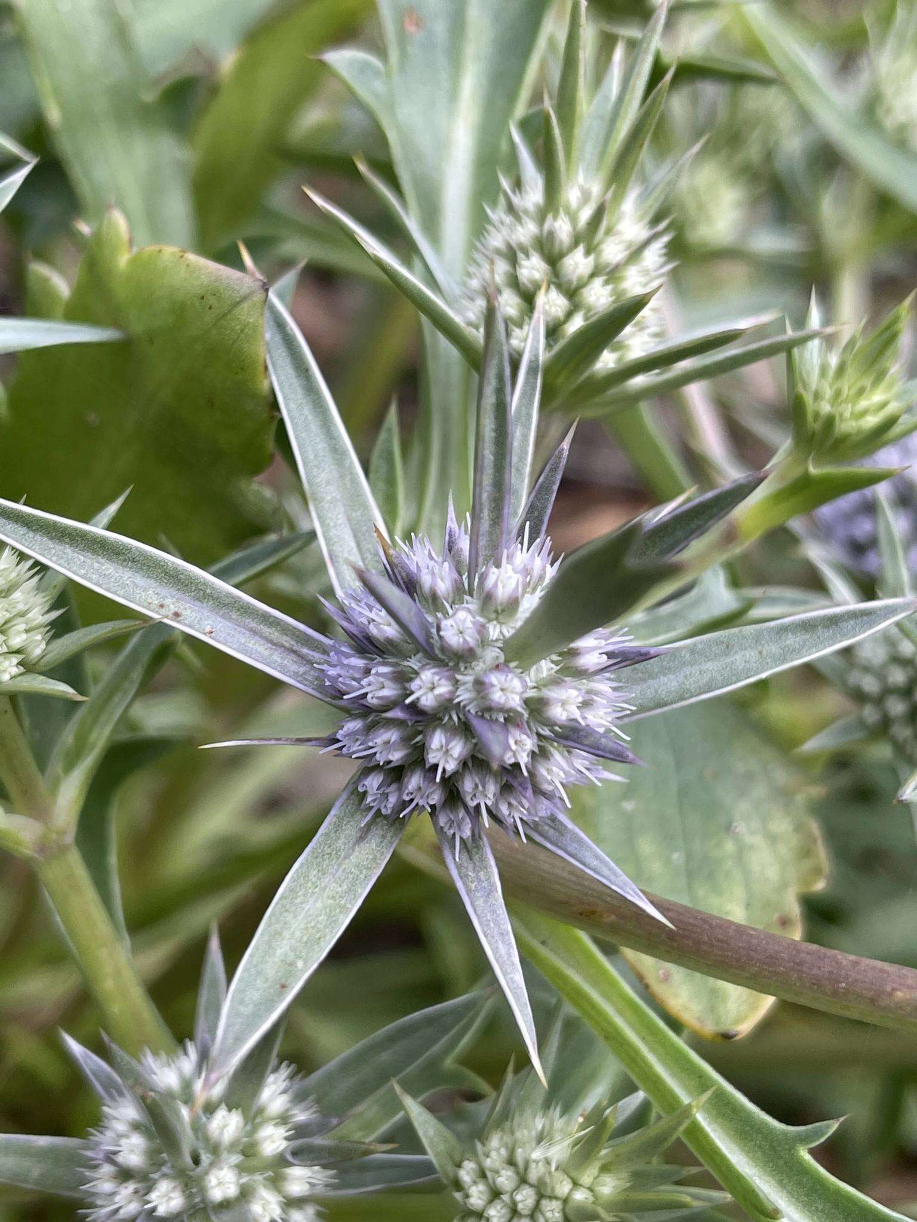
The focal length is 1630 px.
Prompt: What distance is the thick green stem at (102, 954) from the camera at? No need to be exact.
Response: 82 mm

